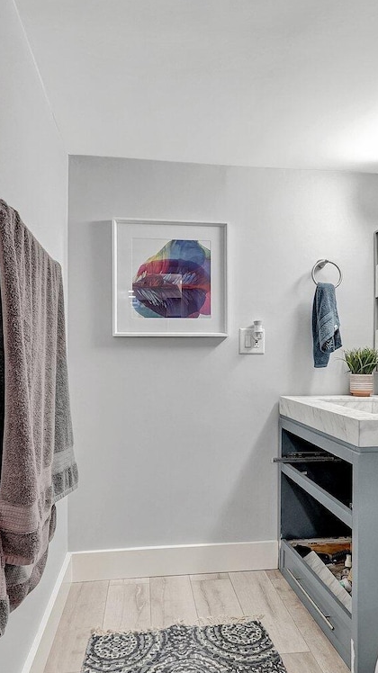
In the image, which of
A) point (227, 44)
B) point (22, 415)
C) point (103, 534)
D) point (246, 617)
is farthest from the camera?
point (103, 534)

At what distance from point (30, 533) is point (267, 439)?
180cm

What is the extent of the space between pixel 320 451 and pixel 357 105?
154 centimetres

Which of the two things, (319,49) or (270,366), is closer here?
(319,49)

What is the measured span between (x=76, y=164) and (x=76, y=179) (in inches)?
2.9

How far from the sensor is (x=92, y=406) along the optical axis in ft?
8.97

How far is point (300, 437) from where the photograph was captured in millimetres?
2695

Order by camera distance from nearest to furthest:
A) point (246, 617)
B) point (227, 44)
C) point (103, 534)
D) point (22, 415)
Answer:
point (22, 415) → point (227, 44) → point (246, 617) → point (103, 534)

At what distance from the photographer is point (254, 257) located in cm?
286

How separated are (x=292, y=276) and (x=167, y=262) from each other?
64 cm

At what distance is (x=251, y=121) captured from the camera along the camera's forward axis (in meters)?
2.39

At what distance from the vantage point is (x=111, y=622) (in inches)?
88.9

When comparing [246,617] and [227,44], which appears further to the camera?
[246,617]

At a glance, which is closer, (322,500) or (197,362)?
(322,500)

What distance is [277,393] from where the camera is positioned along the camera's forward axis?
285 cm

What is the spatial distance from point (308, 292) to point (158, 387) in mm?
913

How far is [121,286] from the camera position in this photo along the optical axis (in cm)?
275

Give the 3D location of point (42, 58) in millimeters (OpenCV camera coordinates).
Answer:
(-478, -908, 1939)

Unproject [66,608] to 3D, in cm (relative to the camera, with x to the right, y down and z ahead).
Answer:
(-55, 121, 240)

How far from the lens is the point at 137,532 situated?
2.73m

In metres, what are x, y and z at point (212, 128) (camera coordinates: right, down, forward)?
(0.10, -0.87, 2.45)

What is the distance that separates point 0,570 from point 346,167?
2487 millimetres

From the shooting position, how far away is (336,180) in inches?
116
